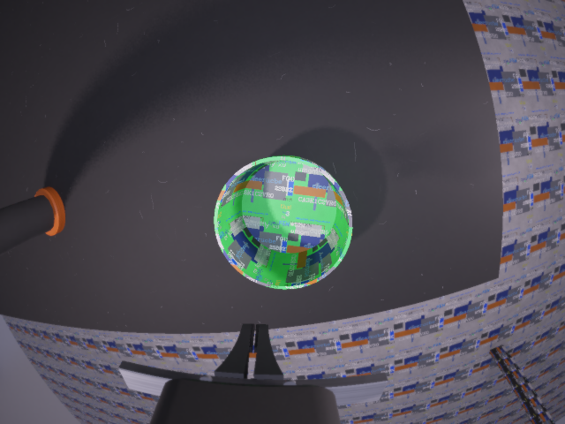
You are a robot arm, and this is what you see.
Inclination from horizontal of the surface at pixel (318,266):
88°
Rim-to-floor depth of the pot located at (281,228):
70 mm
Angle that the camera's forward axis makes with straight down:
17°
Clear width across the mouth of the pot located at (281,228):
125 mm
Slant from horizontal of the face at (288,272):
87°
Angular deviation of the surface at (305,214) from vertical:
90°
